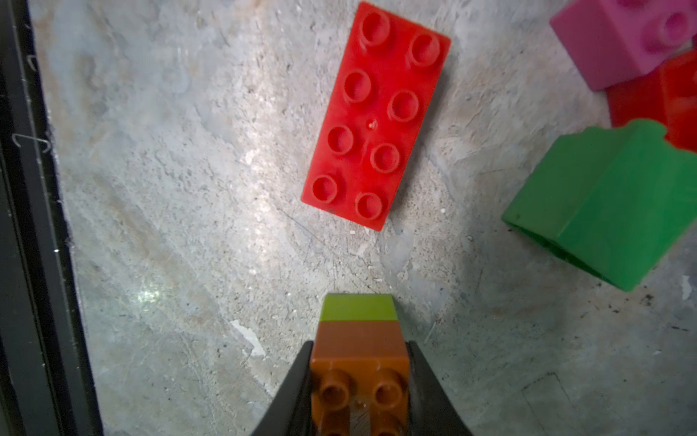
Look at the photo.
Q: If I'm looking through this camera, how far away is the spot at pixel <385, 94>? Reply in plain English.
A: The spot at pixel <385, 94> sits about 8.1 cm away.
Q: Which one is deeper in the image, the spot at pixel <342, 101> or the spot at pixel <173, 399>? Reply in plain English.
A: Looks like the spot at pixel <173, 399>.
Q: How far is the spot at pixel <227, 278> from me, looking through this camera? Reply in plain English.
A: Estimated at 11.6 cm.
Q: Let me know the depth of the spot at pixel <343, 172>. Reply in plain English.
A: Looks like 8.6 cm.
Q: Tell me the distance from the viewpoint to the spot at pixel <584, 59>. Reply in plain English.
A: Maybe 9.1 cm.
